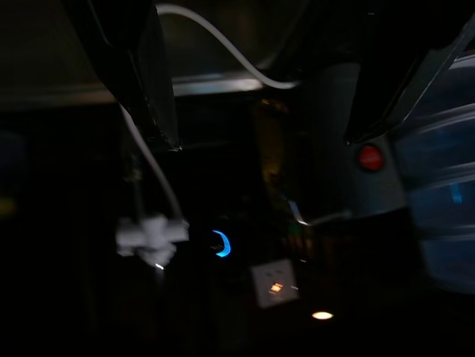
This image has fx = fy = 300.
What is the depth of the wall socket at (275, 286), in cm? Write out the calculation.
Physical size: about 8.4 cm
Endpoints: (270, 263), (279, 304)
Size in pixels = sqrt((279 - 270)^2 + (304 - 263)^2) = 42 px
Depth = focal length * physical size / size in pixels = 300 * 8.4 / 42 = 60.0 cm
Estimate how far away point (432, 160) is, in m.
0.548
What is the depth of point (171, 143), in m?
0.097
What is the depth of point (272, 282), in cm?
61.0
